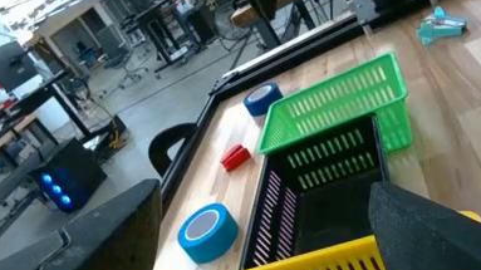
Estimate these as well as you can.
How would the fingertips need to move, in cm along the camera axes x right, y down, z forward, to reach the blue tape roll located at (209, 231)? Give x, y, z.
-3.4, 7.6, 30.0
